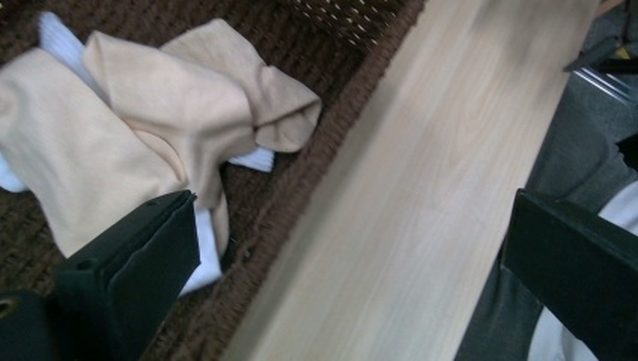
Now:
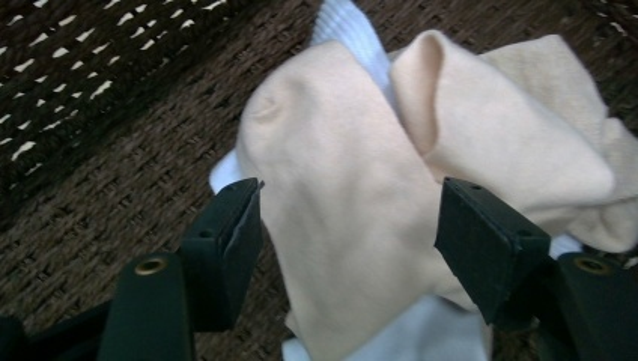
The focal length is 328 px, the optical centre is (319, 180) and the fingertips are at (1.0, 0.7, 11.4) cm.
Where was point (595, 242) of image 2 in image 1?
[280, 148]
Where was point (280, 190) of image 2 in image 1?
[27, 160]
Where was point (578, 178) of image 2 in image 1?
[224, 106]
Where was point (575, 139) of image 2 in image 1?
[222, 83]
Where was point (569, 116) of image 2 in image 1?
[235, 70]
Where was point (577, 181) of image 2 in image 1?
[223, 108]
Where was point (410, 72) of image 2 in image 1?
[92, 61]
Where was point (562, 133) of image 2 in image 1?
[212, 81]
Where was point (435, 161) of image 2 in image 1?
[122, 116]
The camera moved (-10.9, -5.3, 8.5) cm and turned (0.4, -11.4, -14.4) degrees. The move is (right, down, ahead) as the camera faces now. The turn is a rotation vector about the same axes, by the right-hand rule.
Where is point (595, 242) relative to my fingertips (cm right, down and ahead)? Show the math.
Same point in image 1: (280, 148)
Lens distortion: small
With the camera's turn undone = (280, 148) rotated by (-0.4, 11.4, 14.4) degrees = (354, 150)
Shift in x = 354 - 595 = -241 px
Pixels from centre = 354 - 319 = 35 px
Depth = (focal length * move right - pixels from centre * move ahead) / shift = (328 * (-10.9) - 35 * 8.5) / (-241) = (-3575.2 - 297.5) / (-241) = -3872.7 / (-241) = 16.1 cm
Right of the camera: about 13.7 cm
Down from the camera: about 3.1 cm
Offset = (right, down, depth) - fingertips = (13.7, 3.1, 16.1) - (1.0, 0.7, 11.4) = (12.7, 2.4, 4.7) cm
Between the fingers? no
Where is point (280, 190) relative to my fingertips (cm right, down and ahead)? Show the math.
Same point in image 1: (27, 160)
Lens distortion: small
With the camera's turn undone = (27, 160) rotated by (-0.4, 11.4, 14.4) degrees = (139, 110)
Shift in x = 139 - 280 = -141 px
Pixels from centre = 139 - 319 = -180 px
Depth = (focal length * move right - pixels from centre * move ahead) / shift = (328 * (-10.9) - (-180) * 8.5) / (-141) = (-3575.2 - (-1530)) / (-141) = -2045.2 / (-141) = 14.5 cm
Right of the camera = (x - centre x) * depth / focal length = (280 - 319) * 14.5 / 328 = -1.7 cm
Down from the camera = (y - centre y) * depth / focal length = (190 - 180) * 14.5 / 328 = 0.4 cm
Offset = (right, down, depth) - fingertips = (-1.7, 0.4, 14.5) - (1.0, 0.7, 11.4) = (-2.7, -0.3, 3.1) cm
Between the fingers? no
